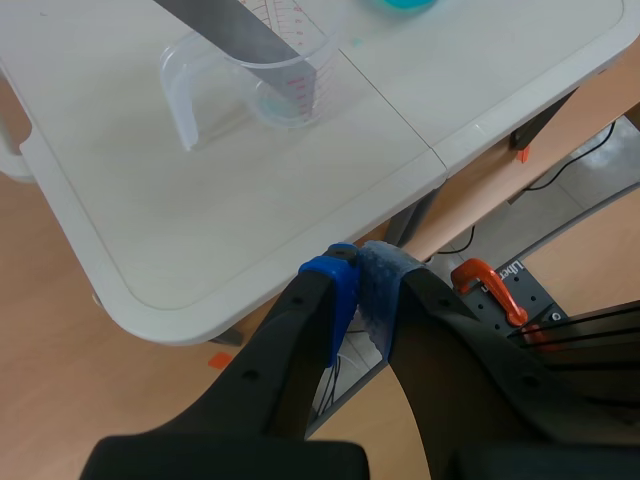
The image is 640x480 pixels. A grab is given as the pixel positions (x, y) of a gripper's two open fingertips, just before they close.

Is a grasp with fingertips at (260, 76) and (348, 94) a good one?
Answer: No

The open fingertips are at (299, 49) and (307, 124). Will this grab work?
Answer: Yes

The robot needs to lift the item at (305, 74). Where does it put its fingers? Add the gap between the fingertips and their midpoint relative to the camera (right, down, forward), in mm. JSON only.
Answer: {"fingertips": [[232, 107], [328, 61]], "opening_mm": 76, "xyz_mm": [-30, -114, 272]}

